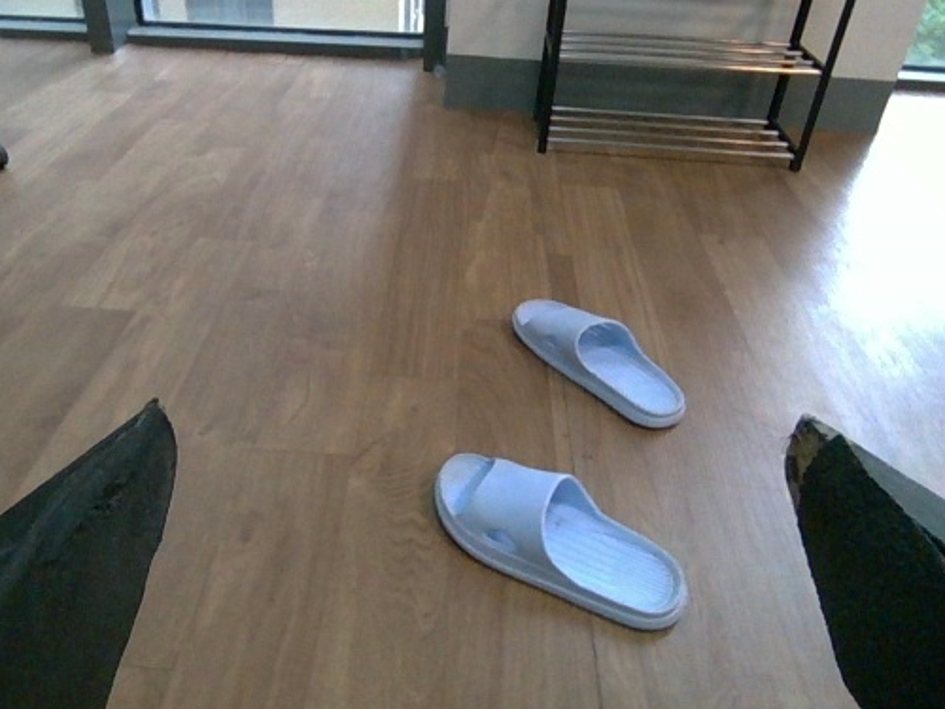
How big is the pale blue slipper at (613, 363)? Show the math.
Real size ≈ 22.6 cm
Edge pixels: (527, 303), (683, 412)
Apparent size = √((683 - 527)² + (412 - 303)²) = 190 px
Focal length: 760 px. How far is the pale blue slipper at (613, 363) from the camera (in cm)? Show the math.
Depth = focal length · real size / apparent size = 760 · 22.6 / 190 = 90.4 cm
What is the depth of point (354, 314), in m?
0.971
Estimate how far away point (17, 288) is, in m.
1.009
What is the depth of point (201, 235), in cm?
113.5
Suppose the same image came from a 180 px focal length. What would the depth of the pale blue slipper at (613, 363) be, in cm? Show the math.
Depth = focal length · real size / apparent size = 180 · 22.6 / 190 = 21.4 cm
